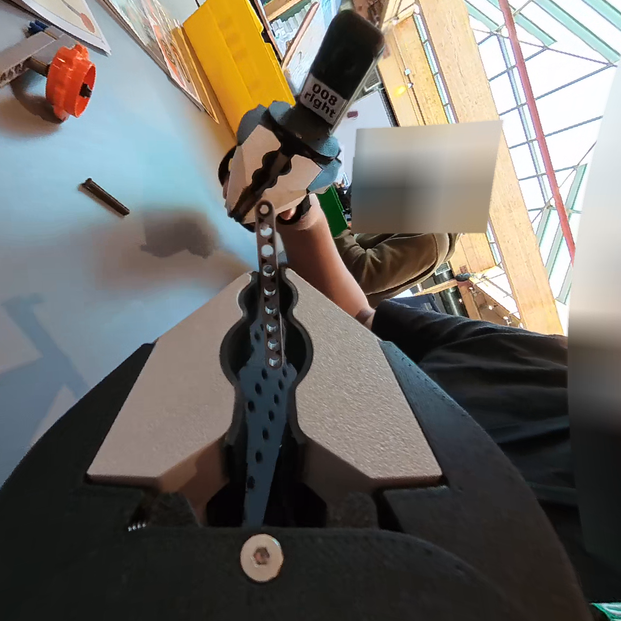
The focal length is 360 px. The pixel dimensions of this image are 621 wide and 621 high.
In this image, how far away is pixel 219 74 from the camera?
1.811 ft

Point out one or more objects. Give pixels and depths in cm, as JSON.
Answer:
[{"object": "yellow bin", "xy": [237, 49], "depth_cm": 53.6}]

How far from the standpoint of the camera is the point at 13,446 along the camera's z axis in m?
0.112

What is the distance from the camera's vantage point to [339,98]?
0.311 meters

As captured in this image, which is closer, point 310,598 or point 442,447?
point 310,598

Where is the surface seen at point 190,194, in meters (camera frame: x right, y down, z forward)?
(-0.115, -0.109, 0.330)

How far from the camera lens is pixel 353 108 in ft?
15.495

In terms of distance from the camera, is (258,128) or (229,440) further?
(258,128)

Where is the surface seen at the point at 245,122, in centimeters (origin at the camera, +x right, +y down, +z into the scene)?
(-5.3, -14.9, 28.2)

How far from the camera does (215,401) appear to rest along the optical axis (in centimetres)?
7.7

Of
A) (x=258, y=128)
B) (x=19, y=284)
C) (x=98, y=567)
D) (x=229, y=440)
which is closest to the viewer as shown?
(x=98, y=567)

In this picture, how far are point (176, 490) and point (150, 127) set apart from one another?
0.327 meters

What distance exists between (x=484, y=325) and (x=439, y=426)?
412mm

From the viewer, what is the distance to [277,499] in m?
0.278

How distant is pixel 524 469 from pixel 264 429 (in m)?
0.207

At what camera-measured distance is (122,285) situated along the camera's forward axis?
0.193 m

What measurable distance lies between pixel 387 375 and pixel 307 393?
0.020 meters

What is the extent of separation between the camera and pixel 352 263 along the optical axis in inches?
46.52
